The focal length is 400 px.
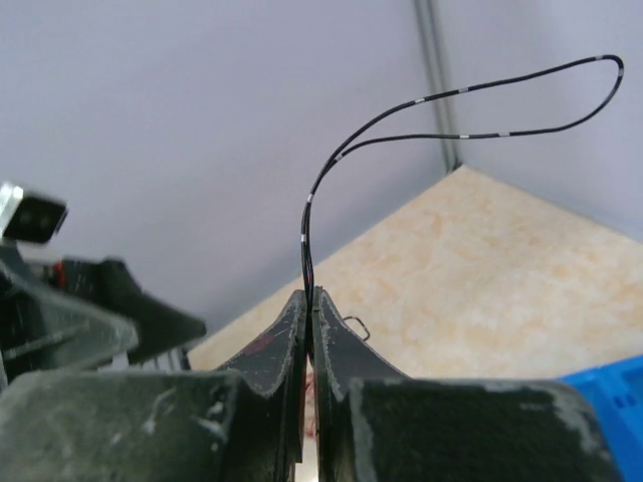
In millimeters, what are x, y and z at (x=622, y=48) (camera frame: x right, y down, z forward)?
(367, -238, 475)

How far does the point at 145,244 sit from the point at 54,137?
0.214m

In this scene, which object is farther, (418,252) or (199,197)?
(418,252)

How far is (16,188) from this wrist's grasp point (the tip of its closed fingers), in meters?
0.281

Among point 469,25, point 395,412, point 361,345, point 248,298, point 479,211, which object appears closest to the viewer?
point 395,412

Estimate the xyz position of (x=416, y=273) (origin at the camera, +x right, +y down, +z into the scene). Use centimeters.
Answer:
(16.9, 5.2, 70.0)

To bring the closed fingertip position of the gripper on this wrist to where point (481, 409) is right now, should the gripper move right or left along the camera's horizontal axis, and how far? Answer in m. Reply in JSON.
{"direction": "right", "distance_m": 0.017}

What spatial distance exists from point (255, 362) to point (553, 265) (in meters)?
0.651

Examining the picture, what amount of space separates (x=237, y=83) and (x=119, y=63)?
0.557 ft

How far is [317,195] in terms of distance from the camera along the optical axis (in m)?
0.796

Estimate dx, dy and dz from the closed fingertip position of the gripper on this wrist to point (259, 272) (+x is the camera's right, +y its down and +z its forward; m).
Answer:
(-0.125, 0.039, 0.674)

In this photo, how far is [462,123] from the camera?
80.9cm

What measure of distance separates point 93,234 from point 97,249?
0.095 ft

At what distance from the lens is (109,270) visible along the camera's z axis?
0.327 meters

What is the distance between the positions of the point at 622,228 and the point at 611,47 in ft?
0.906

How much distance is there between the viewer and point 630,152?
53.8 cm

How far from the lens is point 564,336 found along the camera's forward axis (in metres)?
0.530

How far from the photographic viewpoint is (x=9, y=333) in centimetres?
23.8

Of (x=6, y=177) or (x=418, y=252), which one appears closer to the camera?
(x=6, y=177)

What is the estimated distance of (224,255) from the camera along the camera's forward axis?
76.5cm

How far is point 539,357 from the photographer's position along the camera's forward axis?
1.714ft

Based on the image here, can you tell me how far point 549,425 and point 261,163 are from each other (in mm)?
707

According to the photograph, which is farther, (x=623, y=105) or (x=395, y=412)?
(x=623, y=105)

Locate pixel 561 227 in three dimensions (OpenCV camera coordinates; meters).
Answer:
(0.403, -0.028, 0.657)

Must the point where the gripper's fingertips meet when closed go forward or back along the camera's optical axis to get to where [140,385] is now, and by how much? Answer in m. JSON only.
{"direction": "back", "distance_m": 0.116}

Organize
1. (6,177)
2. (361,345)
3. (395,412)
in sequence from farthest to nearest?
(6,177), (361,345), (395,412)

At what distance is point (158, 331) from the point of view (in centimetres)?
29.5
